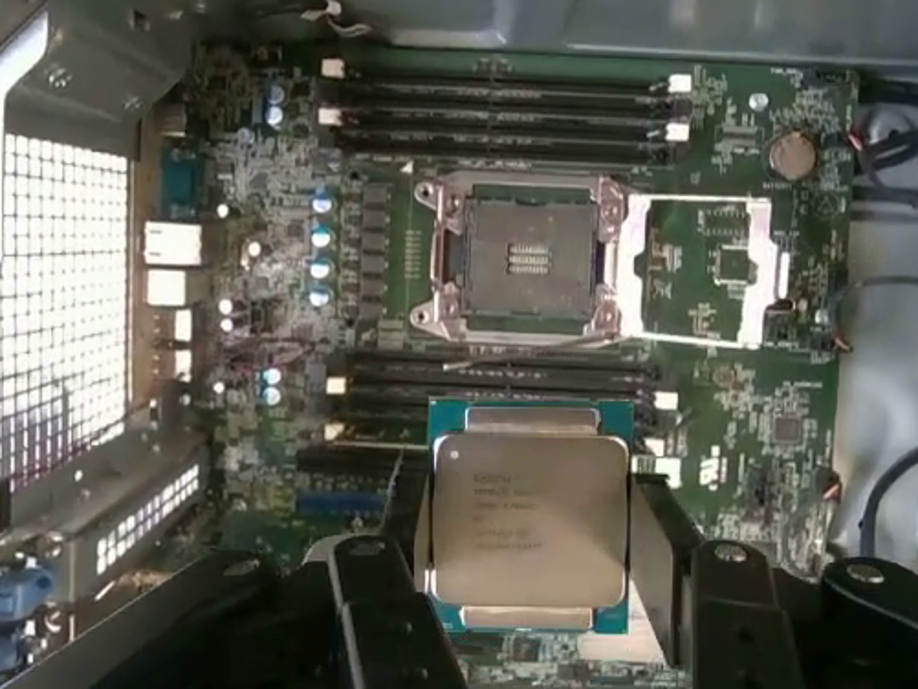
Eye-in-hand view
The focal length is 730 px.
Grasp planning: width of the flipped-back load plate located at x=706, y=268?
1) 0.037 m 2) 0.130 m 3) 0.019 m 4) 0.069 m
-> 4)
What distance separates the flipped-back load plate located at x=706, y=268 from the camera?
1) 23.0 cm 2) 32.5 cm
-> 2)
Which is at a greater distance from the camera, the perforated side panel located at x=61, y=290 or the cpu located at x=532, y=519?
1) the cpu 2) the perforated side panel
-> 2)
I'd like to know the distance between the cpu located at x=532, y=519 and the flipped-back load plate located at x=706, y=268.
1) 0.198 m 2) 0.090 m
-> 1)
